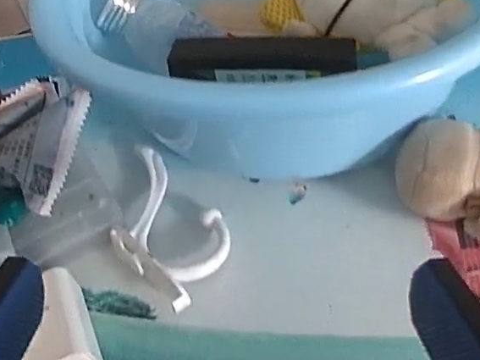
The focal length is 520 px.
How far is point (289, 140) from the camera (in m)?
0.205
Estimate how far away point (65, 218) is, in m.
0.219
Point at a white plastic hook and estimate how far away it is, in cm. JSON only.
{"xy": [149, 266], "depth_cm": 21.1}
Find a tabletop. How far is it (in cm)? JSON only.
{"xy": [317, 344], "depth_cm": 19.1}
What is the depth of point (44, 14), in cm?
21.9
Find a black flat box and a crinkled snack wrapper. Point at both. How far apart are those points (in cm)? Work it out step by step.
Black flat box: pixel (262, 60), depth ≈ 23.1 cm
Crinkled snack wrapper: pixel (21, 149), depth ≈ 20.7 cm
Difference across the image ≈ 11.0 cm
Depth difference = 23.1 - 20.7 = 2.4 cm
Total distance = √(difference across the image² + depth difference²) = √(11.0² + 2.4²) = 11.3 cm
